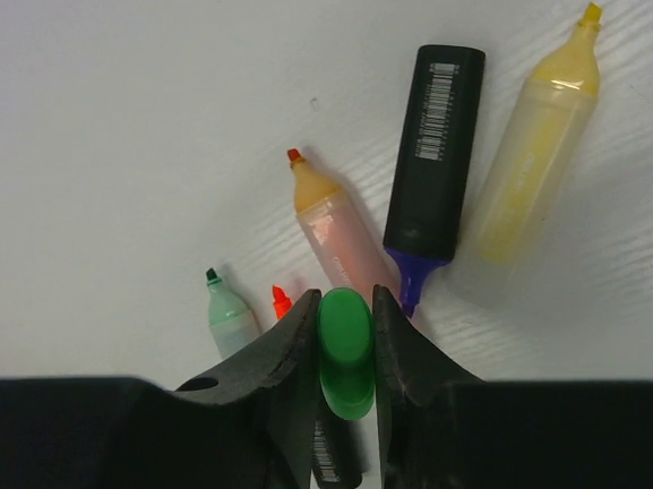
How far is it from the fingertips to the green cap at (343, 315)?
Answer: 2.2 cm
